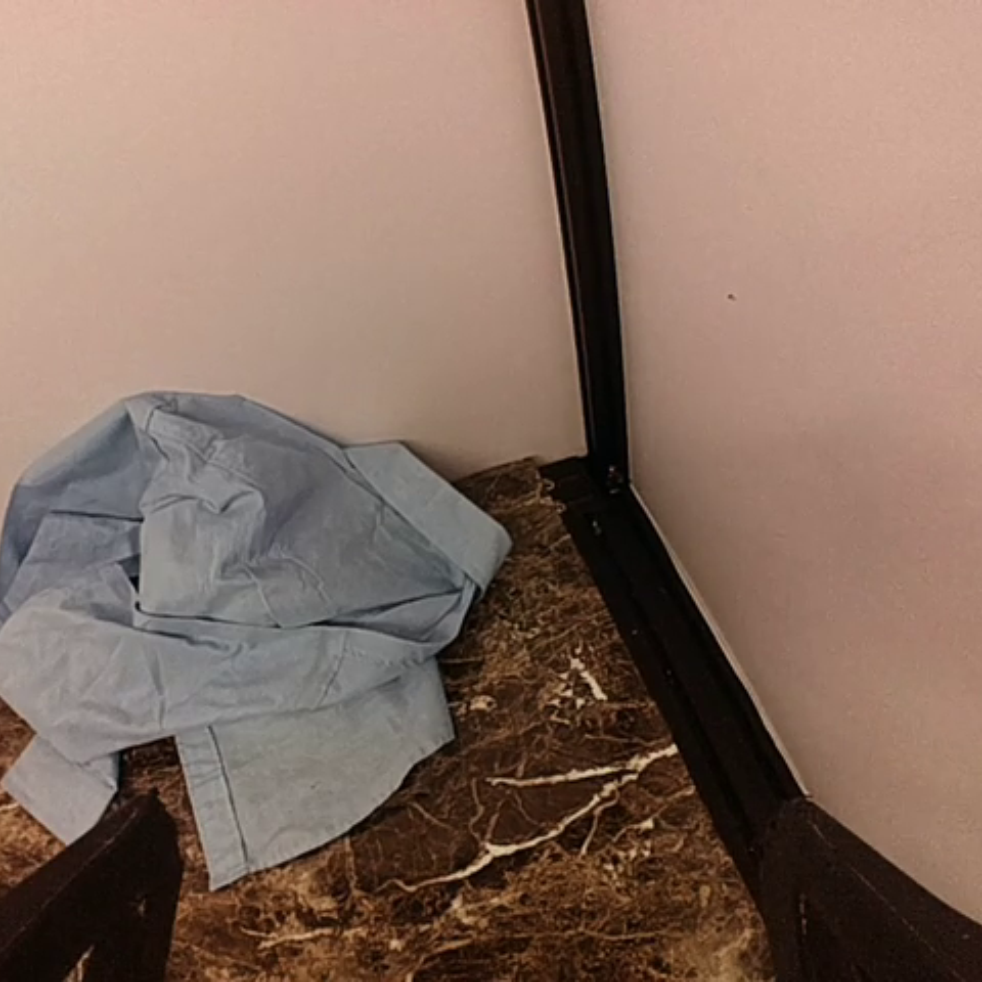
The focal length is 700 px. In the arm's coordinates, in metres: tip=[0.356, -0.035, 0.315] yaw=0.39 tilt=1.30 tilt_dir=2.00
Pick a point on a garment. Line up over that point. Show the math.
Garment: pixel (234, 584)
Spot straight below the gripper: below the picture
Offset right in the picture ≈ -0.193 m
Offset up in the picture ≈ 0.256 m
Picture right, in the arm's axes = (cos(yaw), sin(yaw)) = (cos(0.39), sin(0.39)) = (0.925, 0.380)
Picture up, in the arm's axes = (-sin(yaw), cos(yaw)) = (-0.380, 0.925)
Move = offset right × picture right + offset up × picture up = -0.193 × (0.925, 0.380) + 0.256 × (-0.380, 0.925) = (-0.276, 0.163) m
Target = tip + move = (0.356, -0.035) + (-0.276, 0.163) = (0.080, 0.128) m
Distance to move = √((-0.276)² + 0.163²) = 0.321 m
Lined up to begin with (within 0.02 m)? 0.321 ≥ 0.02, so no
